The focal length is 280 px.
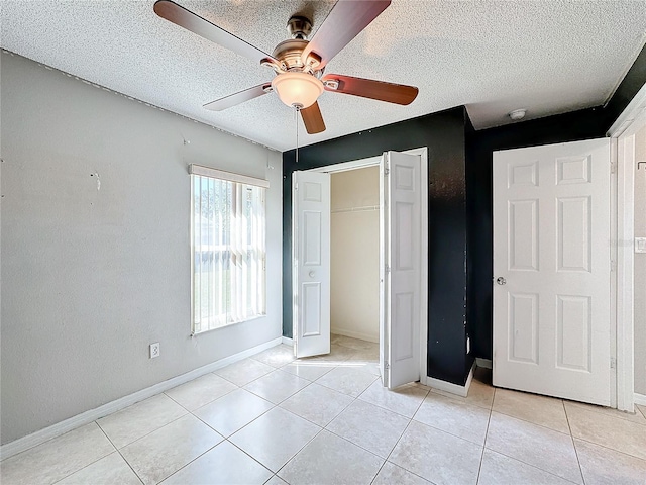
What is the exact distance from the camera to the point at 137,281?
2.25 meters

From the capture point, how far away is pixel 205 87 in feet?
6.65

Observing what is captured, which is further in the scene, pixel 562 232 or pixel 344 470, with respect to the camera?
pixel 562 232

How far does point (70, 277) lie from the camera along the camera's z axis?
6.26ft

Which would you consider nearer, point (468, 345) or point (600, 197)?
point (600, 197)

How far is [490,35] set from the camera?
151 centimetres

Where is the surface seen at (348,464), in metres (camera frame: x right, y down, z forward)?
(0.15, 1.27, 1.59)

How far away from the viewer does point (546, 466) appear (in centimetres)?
157

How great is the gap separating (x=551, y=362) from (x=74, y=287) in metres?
3.71

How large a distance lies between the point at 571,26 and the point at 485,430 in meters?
2.43

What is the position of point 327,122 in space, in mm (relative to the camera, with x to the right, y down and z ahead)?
(44, -1152, 2678)

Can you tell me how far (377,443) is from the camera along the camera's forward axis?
5.78 feet

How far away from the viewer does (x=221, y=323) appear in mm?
2865

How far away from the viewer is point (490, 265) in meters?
2.84

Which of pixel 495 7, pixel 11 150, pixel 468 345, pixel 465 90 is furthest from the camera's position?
pixel 468 345

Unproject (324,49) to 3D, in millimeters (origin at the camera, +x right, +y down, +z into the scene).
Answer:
(6, -814, 1171)

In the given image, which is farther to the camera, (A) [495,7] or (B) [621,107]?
(B) [621,107]

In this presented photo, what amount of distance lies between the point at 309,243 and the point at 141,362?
1.86 meters

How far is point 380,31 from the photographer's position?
4.86 ft

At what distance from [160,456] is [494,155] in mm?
3365

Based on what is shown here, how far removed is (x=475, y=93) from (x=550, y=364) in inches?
89.6

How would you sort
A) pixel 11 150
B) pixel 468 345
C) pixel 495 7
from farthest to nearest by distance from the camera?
pixel 468 345 → pixel 11 150 → pixel 495 7

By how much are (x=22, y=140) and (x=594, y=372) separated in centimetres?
434
